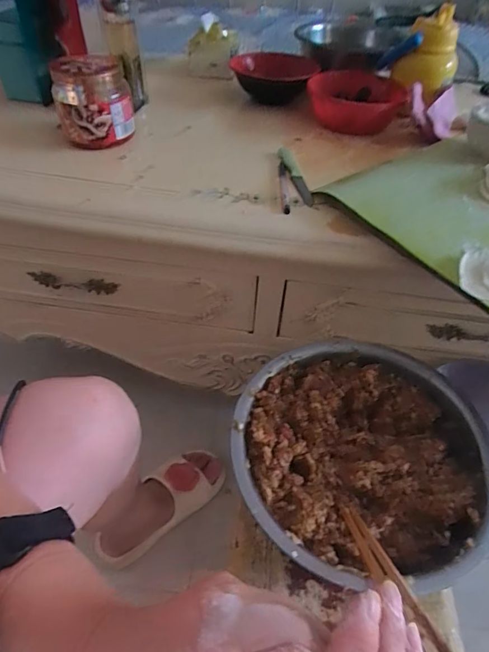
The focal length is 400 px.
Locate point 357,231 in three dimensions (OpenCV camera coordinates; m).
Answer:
(0.138, -0.115, 0.495)

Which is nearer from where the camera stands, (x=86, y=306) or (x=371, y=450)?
(x=371, y=450)

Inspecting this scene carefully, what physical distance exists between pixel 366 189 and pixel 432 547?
424 millimetres

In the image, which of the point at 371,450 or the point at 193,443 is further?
the point at 193,443

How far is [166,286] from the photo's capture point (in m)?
0.606

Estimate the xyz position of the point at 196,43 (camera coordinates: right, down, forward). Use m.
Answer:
(-0.099, -0.583, 0.834)

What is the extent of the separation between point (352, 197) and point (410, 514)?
375mm

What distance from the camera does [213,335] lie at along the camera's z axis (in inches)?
26.40

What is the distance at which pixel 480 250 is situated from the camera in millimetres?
440

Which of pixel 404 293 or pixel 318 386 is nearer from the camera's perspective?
pixel 318 386

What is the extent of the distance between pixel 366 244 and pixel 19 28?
2.136ft

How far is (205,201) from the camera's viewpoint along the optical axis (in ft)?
1.785

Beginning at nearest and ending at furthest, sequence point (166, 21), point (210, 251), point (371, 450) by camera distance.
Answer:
1. point (371, 450)
2. point (210, 251)
3. point (166, 21)

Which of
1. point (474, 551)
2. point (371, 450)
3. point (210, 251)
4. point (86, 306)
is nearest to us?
point (474, 551)

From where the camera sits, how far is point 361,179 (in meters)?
0.568

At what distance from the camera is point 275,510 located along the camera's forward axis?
37.7cm

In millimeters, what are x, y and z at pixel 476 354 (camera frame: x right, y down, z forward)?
(350, 44, 610)

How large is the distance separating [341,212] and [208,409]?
0.541 meters

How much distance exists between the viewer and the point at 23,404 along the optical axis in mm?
332

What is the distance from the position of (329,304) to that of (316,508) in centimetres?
29.1

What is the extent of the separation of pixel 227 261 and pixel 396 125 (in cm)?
44.4

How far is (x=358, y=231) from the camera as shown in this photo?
0.495 meters

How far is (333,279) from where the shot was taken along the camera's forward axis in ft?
1.784
